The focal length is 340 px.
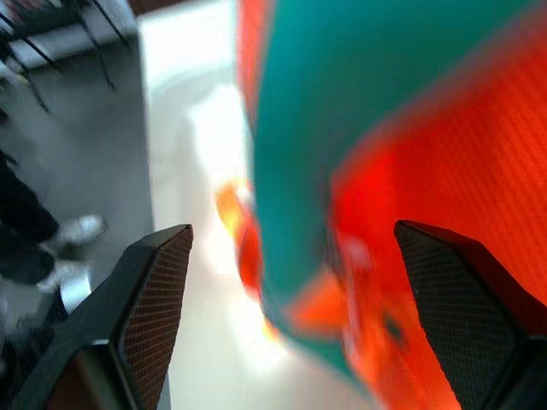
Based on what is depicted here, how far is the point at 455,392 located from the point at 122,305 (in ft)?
0.24

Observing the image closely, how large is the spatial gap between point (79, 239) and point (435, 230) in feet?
3.93

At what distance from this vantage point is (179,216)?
0.34 meters

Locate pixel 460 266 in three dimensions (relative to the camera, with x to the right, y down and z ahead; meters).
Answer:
(0.041, 0.013, 0.071)

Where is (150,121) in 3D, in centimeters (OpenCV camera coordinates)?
(-15.6, -10.9, 44.0)

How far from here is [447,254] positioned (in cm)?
7.5

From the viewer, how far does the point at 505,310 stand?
0.198ft

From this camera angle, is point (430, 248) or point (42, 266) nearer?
point (430, 248)

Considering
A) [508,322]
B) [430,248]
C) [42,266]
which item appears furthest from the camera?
[42,266]

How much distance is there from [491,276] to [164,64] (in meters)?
0.55

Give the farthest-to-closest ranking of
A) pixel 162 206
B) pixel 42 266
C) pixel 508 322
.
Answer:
pixel 42 266
pixel 162 206
pixel 508 322

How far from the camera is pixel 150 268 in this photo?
7.1cm

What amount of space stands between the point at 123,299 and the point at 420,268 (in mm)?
73

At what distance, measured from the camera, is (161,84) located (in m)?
0.49

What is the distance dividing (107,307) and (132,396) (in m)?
0.02

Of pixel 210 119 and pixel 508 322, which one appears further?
pixel 210 119

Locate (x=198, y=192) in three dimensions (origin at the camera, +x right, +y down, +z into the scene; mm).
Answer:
(-75, -13, 358)

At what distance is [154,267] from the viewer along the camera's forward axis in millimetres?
71

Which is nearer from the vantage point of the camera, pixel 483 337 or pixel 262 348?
pixel 483 337

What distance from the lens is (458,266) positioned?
0.07 meters

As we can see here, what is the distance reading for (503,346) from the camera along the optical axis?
6.0 cm

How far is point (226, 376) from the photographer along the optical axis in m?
0.25

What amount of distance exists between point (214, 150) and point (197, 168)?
1.23 inches
